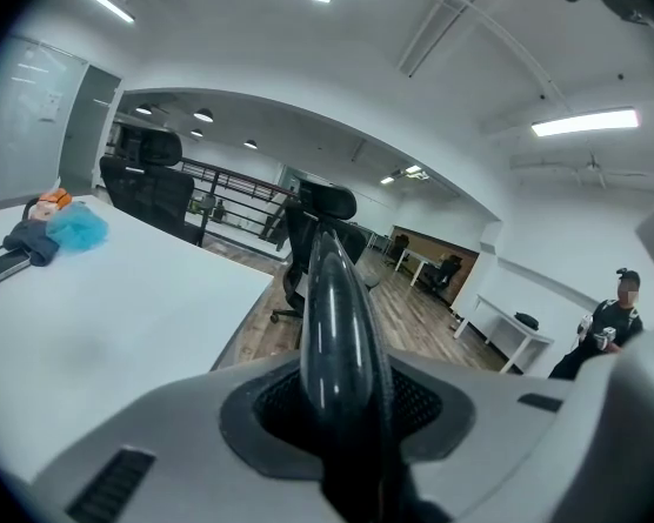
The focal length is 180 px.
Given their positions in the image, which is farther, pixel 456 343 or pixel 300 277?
pixel 456 343

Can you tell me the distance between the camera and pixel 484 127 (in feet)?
6.30

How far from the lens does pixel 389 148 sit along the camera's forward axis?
2276 millimetres

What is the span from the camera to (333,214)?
2.520 ft

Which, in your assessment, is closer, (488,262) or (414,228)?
(488,262)

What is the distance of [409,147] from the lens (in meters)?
2.18

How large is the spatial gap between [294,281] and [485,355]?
2.91m

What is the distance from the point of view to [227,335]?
0.25 metres

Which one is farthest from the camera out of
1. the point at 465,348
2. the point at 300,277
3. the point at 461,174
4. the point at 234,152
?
the point at 234,152

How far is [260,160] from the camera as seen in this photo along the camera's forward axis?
15.150 ft

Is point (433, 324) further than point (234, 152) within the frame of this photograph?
No

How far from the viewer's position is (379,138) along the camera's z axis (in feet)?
7.09

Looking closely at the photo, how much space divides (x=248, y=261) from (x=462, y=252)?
4.38 m

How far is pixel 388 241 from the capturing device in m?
5.22

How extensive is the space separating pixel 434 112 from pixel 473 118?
31.37 inches

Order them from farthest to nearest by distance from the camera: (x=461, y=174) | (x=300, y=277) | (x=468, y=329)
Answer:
(x=468, y=329) → (x=461, y=174) → (x=300, y=277)

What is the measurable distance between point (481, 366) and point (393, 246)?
398.0 centimetres

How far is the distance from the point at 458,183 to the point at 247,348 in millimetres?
3427

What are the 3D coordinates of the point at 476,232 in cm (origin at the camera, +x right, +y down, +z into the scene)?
(337.8, -67.0, 319.8)

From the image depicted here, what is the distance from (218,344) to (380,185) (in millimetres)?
5382

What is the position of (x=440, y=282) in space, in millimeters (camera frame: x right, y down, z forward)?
(2575, 493, 3564)

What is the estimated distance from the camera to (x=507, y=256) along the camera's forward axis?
230.4 cm

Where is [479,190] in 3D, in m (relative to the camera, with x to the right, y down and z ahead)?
(2.585, -1.222, 2.294)
